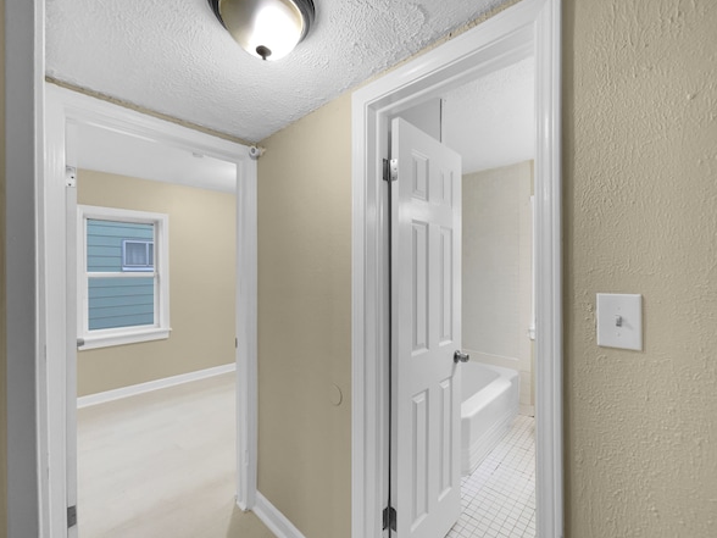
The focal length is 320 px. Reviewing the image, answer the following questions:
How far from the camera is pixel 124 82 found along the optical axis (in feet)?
4.32

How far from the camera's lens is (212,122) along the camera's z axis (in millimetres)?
1676

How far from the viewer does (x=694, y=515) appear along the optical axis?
0.67 m

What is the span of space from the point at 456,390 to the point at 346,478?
71 cm

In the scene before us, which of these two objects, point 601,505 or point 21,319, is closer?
point 21,319

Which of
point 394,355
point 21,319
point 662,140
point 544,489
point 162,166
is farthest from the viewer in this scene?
point 162,166

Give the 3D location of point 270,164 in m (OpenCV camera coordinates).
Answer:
(-0.50, -0.59, 1.83)

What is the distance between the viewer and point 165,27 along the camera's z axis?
3.35ft

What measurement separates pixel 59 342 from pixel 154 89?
1097 mm

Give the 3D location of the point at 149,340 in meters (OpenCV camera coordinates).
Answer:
(-2.37, 0.82, 3.64)

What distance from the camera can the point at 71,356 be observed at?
51.6 inches

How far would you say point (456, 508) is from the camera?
1.73 m

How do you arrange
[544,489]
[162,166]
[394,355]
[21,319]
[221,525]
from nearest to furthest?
[21,319] → [544,489] → [394,355] → [221,525] → [162,166]

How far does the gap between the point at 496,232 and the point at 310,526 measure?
2776 millimetres

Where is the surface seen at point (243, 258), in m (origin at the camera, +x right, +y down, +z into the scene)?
(-0.67, -0.06, 1.89)

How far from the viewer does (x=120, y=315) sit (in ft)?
12.0

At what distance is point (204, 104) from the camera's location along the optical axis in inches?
59.1

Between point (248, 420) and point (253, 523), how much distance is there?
21.1 inches

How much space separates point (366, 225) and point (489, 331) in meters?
2.44

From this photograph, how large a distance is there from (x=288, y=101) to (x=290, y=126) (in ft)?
0.72

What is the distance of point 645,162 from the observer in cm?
73

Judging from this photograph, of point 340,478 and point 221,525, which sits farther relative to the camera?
point 221,525

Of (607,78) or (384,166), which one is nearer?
(607,78)
